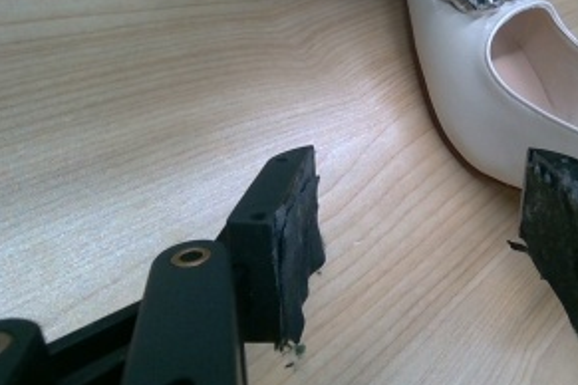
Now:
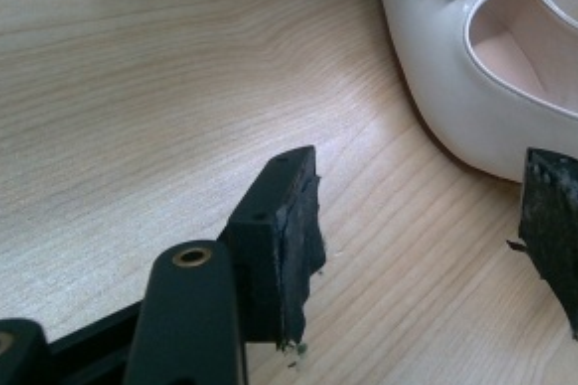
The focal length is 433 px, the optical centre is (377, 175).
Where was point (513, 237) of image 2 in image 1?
[514, 237]
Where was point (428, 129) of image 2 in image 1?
[443, 135]
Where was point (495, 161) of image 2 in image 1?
[505, 169]
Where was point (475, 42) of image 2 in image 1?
[493, 58]
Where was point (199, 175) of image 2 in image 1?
[237, 160]
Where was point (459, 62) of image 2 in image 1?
[478, 74]
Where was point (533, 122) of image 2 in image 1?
[543, 135]
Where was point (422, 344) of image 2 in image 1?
[428, 331]
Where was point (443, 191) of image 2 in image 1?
[454, 193]
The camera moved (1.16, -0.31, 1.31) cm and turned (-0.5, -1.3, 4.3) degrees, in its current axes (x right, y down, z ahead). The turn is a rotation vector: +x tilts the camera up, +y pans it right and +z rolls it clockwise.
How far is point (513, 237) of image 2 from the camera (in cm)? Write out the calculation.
In image 1: (514, 237)
Lens distortion: small
Corrected for the turn = (514, 237) rotated by (0.5, 1.3, -4.3) degrees = (529, 223)
Parallax in x = 529 - 513 = 16 px
Pixels from centre = 529 - 377 = 152 px
Depth = (focal length × move right - pixels from centre × move ahead) / parallax = (433 × 1.16 - 152 × 1.31) / 16 = (502.28 - 199.12) / 16 = 303.16 / 16 = 18.9 cm
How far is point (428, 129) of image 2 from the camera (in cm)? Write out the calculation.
In image 1: (443, 135)
Lens distortion: small
Corrected for the turn = (443, 135) rotated by (0.5, 1.3, -4.3) degrees = (450, 126)
Parallax in x = 450 - 428 = 22 px
Pixels from centre = 450 - 377 = 73 px
Depth = (focal length × move right - pixels from centre × move ahead) / parallax = (433 × 1.16 - 73 × 1.31) / 22 = (502.28 - 95.63) / 22 = 406.65 / 22 = 18.5 cm
